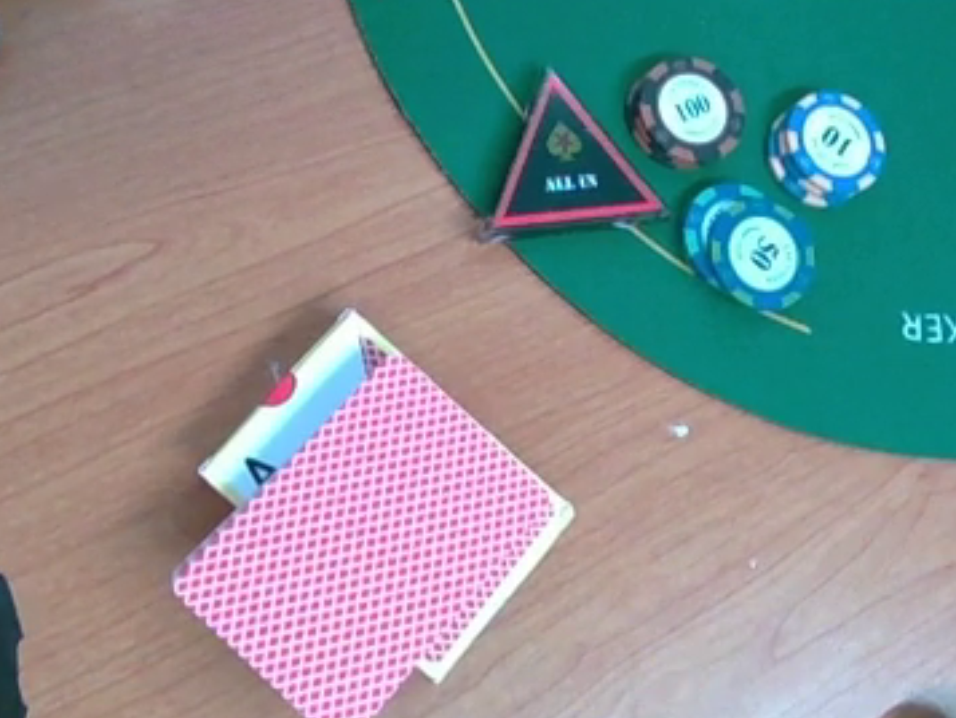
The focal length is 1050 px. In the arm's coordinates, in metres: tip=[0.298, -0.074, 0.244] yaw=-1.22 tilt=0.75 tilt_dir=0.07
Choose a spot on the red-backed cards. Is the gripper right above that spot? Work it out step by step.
Red-backed cards: at (373, 545)
Spot straight below the gripper: (322, 594)
Offset right in the image ≈ 0.013 m
Offset up in the image ≈ 0.013 m
Image right, in the arm's axes = (cos(yaw), sin(yaw)) = (cos(-1.22), sin(-1.22)) = (0.344, -0.939)
Image up, in the arm's axes = (-sin(yaw), cos(yaw)) = (0.939, 0.344)
Move = offset right × image right + offset up × image up = 0.013 × (0.344, -0.939) + 0.013 × (0.939, 0.344) = (0.017, -0.008) m
Target = tip + move = (0.298, -0.074) + (0.017, -0.008) = (0.315, -0.082) m
Distance to move = √(0.017² + (-0.008)²) = 0.019 m
Lined up (within 0.02 m)? 0.019 < 0.02, so yes
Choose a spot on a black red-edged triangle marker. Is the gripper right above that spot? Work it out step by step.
Black red-edged triangle marker: at (574, 170)
Spot straight below the gripper: (322, 594)
Offset right in the image ≈ 0.080 m
Offset up in the image ≈ 0.137 m
Image right, in the arm's axes = (cos(yaw), sin(yaw)) = (cos(-1.22), sin(-1.22)) = (0.344, -0.939)
Image up, in the arm's axes = (-sin(yaw), cos(yaw)) = (0.939, 0.344)
Move = offset right × image right + offset up × image up = 0.080 × (0.344, -0.939) + 0.137 × (0.939, 0.344) = (0.156, -0.028) m
Target = tip + move = (0.298, -0.074) + (0.156, -0.028) = (0.454, -0.102) m
Distance to move = √(0.156² + (-0.028)²) = 0.158 m
Lined up (within 0.02 m)? 0.158 ≥ 0.02, so no
